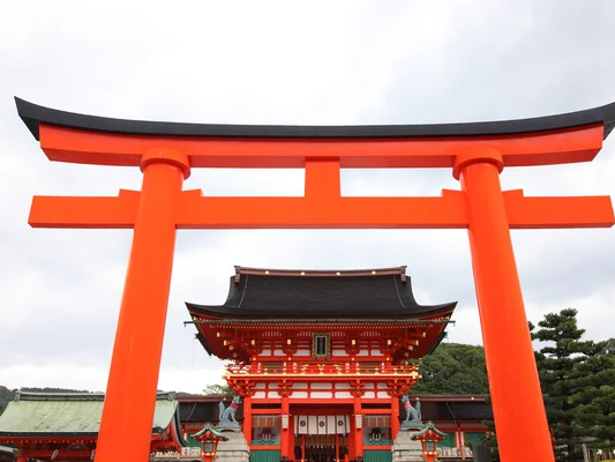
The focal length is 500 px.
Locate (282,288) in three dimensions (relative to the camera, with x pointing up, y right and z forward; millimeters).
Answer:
(-2310, -1022, 20464)

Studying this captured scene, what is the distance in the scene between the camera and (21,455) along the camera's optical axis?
38.6 ft

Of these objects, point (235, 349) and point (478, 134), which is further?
point (235, 349)

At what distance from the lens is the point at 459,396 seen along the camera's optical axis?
737 inches

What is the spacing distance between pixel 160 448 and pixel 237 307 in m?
5.50

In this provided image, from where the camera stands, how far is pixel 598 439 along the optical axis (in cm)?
1333

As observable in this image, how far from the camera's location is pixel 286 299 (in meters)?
19.5

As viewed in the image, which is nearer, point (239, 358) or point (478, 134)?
point (478, 134)

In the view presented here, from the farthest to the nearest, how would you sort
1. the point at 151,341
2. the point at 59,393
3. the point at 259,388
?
1. the point at 259,388
2. the point at 59,393
3. the point at 151,341

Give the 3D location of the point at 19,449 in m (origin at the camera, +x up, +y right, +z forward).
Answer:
(-5.01, -6.61, 11.78)

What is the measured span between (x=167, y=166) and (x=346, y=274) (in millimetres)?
15883

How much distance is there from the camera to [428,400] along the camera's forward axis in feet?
62.0

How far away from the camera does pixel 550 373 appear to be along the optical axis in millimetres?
14344

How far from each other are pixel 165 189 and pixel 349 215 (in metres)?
2.05

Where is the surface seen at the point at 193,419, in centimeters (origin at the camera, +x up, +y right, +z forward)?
(-688, -416, 1856)

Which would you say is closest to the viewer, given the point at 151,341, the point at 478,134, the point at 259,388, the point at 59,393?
the point at 151,341

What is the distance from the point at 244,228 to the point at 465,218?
2468 millimetres

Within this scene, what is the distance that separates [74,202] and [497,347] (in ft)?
15.5

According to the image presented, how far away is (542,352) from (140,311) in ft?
42.4

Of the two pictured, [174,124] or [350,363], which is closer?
[174,124]

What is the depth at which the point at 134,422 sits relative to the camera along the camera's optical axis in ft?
15.1

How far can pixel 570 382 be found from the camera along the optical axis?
1373 centimetres

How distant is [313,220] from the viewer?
5559 mm
